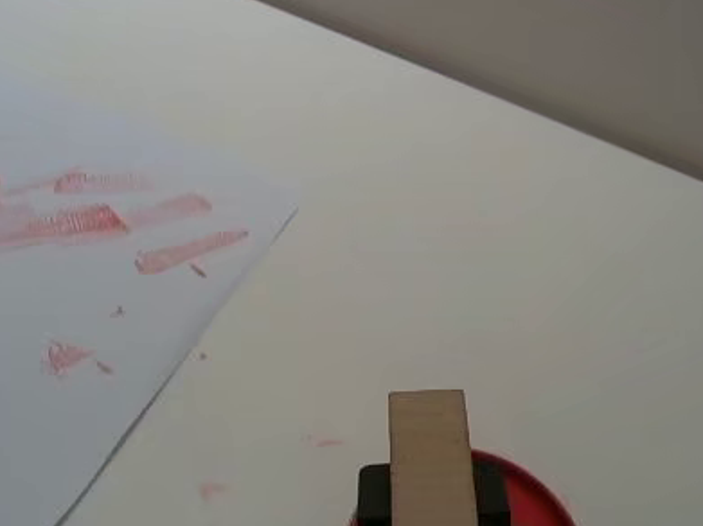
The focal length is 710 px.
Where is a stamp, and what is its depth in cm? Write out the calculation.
Location: (432, 455)
Opposite edges: (390, 510), (474, 506)
Apparent span = √((474 − 390)² + (510 − 506)²) = 84 px
True span ≈ 1.7 cm
Depth = focal length × true span / apparent span = 710 × 1.7 / 84 = 14.4 cm
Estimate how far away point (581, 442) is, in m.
0.244
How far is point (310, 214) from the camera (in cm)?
28.0
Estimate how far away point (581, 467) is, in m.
0.238
